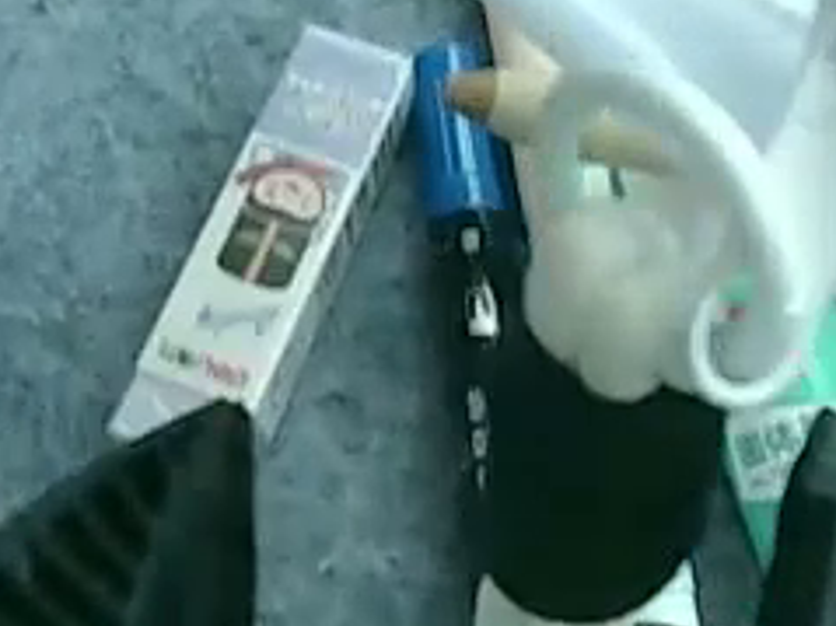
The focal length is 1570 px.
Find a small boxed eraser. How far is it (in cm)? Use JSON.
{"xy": [243, 309], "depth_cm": 19.0}
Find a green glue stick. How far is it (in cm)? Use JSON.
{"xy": [764, 442], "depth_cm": 18.3}
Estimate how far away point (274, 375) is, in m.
0.19
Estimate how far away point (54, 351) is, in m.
0.20
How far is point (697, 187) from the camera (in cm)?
10.3
